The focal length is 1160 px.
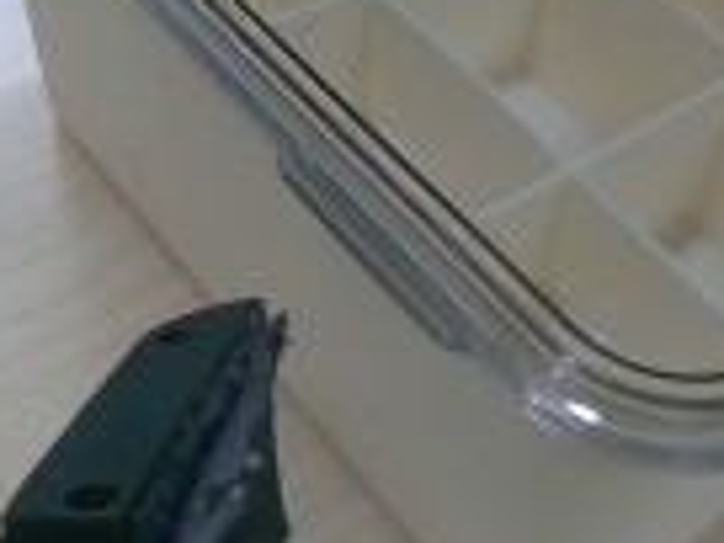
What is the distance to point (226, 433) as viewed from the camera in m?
0.086

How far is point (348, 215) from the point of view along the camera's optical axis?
163mm

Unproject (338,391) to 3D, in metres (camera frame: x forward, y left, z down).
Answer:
(0.213, 0.004, 0.022)

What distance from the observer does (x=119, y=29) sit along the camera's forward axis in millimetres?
217

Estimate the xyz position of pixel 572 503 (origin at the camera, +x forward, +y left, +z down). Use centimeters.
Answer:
(17.0, -3.2, 3.5)

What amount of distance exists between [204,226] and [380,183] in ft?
0.244

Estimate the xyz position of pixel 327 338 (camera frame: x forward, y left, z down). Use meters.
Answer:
(0.205, 0.006, 0.012)

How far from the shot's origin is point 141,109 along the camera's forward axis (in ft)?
0.751

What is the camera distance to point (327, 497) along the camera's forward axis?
8.86 inches

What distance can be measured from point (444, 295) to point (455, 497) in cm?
5.2

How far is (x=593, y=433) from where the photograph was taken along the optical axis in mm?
144

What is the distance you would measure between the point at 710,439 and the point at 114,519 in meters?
0.097

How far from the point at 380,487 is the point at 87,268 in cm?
8.2

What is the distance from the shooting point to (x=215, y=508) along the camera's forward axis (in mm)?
83

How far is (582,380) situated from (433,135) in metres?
0.113

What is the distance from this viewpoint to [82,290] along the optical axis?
250mm

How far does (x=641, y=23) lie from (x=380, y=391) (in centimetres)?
12.1

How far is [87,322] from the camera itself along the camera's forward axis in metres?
0.245
